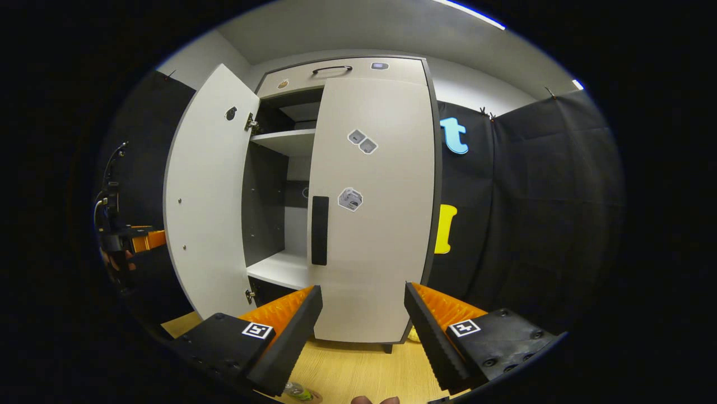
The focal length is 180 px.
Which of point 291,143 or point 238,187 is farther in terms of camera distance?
point 291,143

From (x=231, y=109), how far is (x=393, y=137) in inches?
16.30

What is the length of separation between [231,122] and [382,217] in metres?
0.458

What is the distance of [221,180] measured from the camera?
34.0 cm

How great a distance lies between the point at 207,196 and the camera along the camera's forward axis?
29.7cm

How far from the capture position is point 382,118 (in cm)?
34.5

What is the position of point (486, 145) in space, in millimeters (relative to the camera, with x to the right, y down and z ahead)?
(858, -465, 924)

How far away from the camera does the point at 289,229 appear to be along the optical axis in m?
0.738

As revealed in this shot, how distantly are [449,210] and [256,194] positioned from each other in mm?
979

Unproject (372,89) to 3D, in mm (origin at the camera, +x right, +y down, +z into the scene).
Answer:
(32, -319, 347)

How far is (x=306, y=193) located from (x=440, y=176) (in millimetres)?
545

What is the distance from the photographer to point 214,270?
1.004 feet

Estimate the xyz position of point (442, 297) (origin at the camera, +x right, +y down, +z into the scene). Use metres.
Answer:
(0.059, 0.073, 0.102)

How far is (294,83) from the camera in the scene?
38.7 centimetres

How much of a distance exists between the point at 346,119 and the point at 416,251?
35.4 centimetres

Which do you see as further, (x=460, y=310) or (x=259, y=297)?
(x=259, y=297)

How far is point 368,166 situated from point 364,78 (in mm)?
281

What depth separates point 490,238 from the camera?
896 millimetres

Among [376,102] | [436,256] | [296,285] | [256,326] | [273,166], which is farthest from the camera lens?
[436,256]

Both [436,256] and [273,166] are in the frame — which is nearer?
[273,166]

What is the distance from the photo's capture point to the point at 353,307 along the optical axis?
0.370m

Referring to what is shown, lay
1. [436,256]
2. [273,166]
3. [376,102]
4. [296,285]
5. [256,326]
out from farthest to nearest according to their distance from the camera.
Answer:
1. [436,256]
2. [273,166]
3. [296,285]
4. [376,102]
5. [256,326]

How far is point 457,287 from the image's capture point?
980 mm
